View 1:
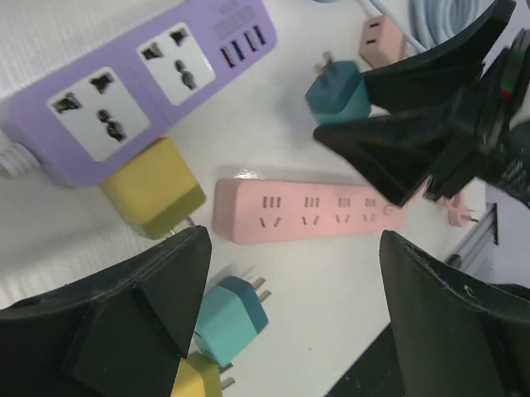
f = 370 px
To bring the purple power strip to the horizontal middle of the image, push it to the right.
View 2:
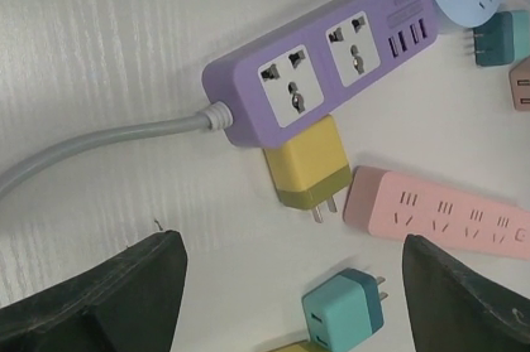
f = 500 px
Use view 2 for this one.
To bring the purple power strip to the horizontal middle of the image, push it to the left.
